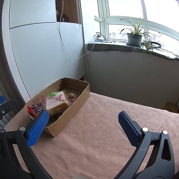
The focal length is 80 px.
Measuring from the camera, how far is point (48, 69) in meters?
0.460

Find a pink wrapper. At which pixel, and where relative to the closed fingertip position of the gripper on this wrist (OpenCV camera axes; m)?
(71, 96), offset (-0.069, -0.001, 0.239)

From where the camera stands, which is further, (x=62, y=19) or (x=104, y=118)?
(x=62, y=19)

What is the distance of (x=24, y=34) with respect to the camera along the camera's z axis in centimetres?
24.2

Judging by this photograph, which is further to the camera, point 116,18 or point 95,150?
point 116,18

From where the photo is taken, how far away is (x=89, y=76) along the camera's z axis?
90.3 centimetres

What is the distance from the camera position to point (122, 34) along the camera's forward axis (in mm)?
1131

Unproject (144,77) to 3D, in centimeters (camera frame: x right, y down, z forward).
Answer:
(49.1, -10.2, 63.0)

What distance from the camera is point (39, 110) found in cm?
26.4

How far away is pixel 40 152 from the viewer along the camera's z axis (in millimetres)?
173

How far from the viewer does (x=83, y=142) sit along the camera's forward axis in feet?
0.729

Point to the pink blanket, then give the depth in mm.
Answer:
(96,138), 233 mm

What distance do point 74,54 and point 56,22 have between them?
0.309 m

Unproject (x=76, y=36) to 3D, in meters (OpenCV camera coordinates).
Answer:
(-0.103, -0.443, 0.604)

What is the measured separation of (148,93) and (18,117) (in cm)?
99.5

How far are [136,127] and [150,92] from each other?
0.808 meters

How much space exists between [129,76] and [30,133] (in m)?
0.779

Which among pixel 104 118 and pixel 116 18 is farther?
pixel 116 18

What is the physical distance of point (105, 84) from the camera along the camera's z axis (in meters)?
0.861
